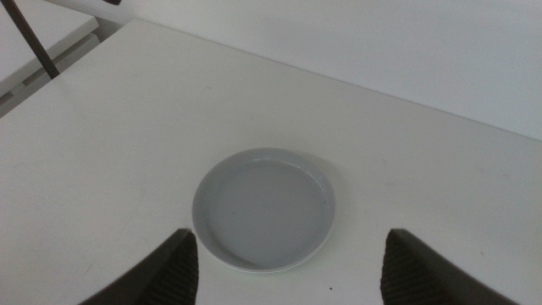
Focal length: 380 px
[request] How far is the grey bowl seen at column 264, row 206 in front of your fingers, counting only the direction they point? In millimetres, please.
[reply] around 359 millimetres
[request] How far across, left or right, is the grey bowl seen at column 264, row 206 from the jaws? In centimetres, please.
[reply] left 1.7 centimetres
